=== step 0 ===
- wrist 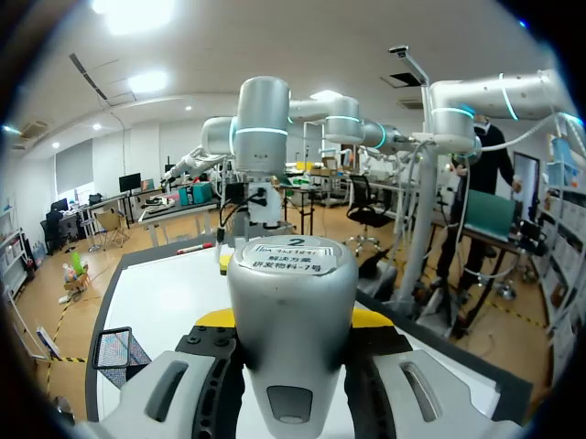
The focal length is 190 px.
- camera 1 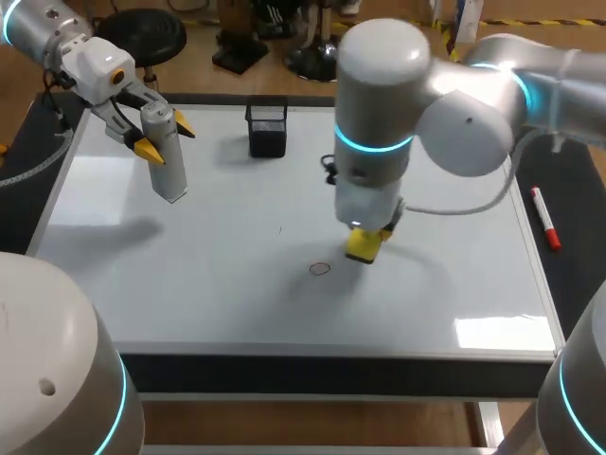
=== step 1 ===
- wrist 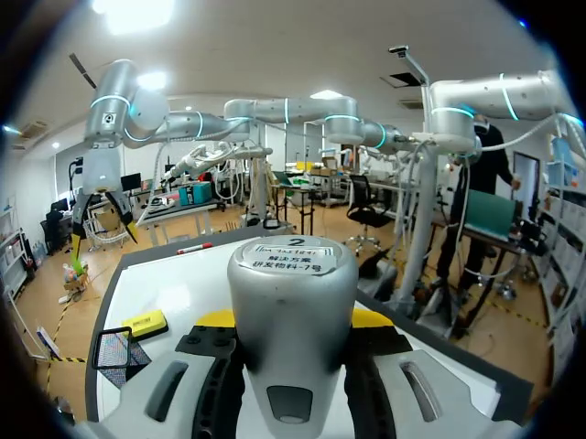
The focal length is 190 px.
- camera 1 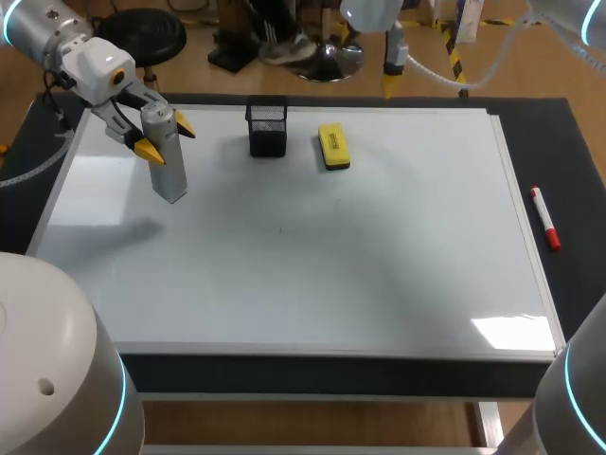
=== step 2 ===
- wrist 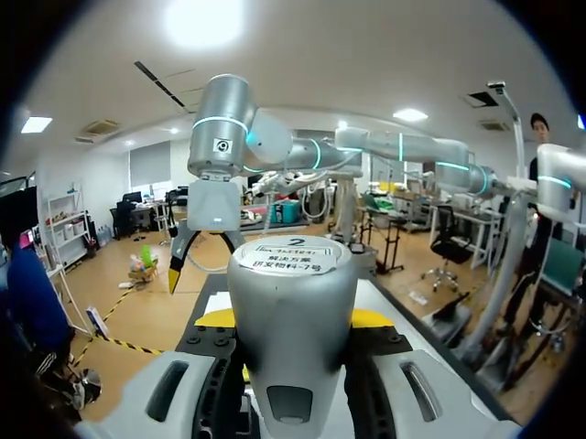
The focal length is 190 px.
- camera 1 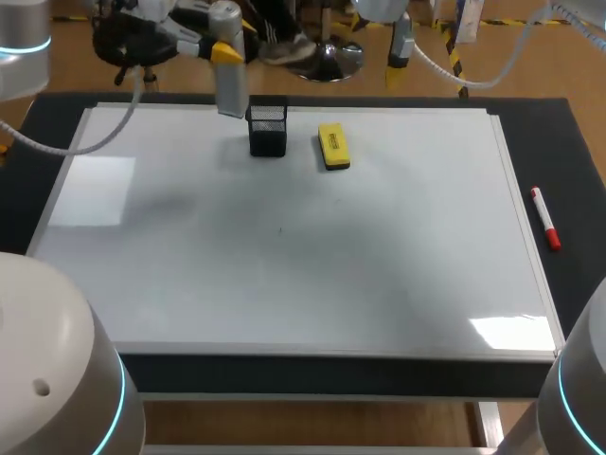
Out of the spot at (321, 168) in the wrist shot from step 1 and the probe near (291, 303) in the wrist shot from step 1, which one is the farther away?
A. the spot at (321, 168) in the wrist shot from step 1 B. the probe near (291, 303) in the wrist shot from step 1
A
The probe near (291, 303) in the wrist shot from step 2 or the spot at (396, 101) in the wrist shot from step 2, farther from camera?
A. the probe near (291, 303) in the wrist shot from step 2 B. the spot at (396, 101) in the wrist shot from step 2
B
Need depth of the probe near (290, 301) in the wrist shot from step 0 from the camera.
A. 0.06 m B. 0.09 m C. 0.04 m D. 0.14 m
A
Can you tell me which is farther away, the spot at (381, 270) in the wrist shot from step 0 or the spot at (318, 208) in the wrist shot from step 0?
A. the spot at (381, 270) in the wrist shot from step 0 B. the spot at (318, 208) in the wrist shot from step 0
B
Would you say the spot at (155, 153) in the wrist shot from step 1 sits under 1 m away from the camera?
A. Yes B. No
B
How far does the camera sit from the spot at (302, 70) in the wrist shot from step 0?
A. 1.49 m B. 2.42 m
B
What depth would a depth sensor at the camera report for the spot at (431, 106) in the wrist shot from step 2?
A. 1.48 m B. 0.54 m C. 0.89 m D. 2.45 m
D
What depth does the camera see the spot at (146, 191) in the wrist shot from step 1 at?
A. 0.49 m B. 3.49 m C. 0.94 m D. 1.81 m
B
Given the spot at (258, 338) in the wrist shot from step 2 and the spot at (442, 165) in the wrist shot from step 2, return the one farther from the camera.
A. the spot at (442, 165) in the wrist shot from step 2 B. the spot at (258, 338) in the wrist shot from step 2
A
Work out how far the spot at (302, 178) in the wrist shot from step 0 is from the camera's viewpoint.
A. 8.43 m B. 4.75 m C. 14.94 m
B
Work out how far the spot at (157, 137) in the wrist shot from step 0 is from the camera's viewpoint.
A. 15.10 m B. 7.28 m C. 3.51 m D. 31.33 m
C
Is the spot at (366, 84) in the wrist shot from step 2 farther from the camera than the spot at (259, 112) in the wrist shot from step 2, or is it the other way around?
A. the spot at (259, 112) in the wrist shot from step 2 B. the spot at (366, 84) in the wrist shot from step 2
B
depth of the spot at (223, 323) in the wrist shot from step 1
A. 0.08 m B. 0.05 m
A
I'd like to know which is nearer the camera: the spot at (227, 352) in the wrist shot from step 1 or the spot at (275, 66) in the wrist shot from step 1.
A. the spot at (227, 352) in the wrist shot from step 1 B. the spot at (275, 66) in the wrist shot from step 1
A
